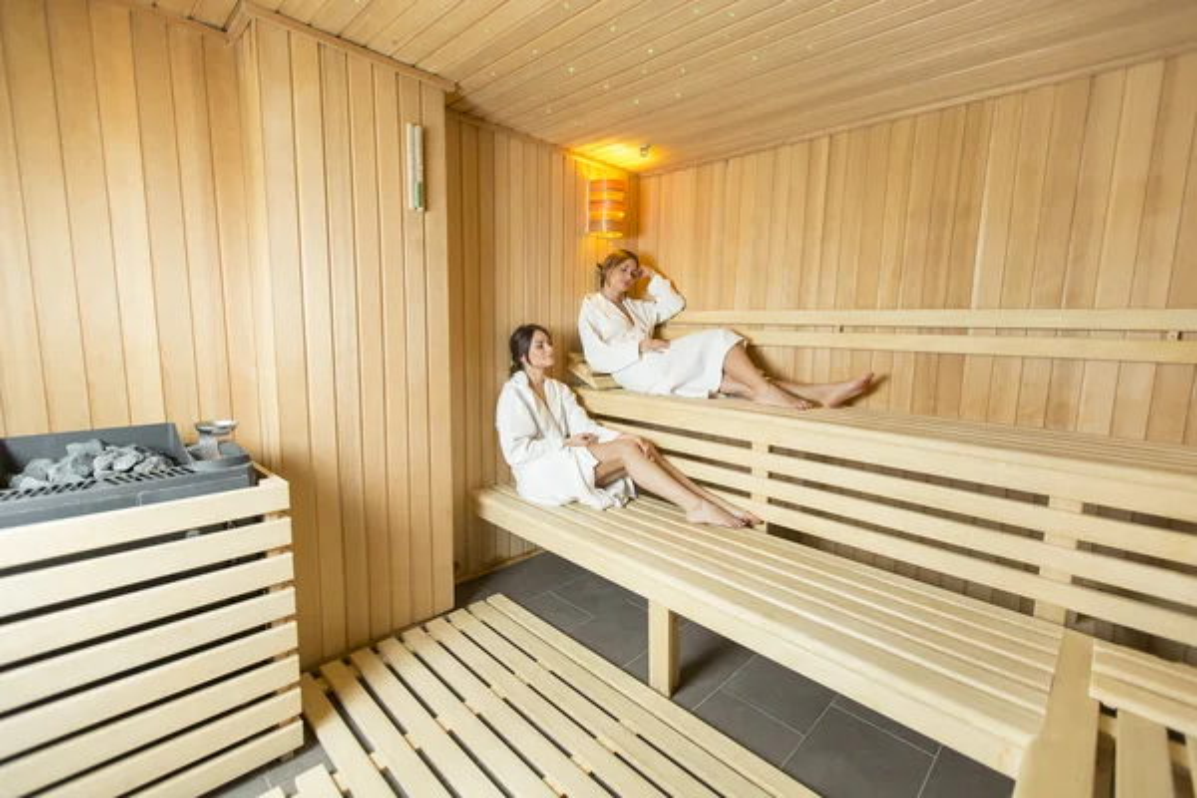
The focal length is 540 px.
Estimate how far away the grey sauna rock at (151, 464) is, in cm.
148.9
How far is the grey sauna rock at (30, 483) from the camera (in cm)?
137.2
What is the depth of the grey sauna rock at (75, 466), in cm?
145.1
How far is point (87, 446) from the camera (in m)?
1.552
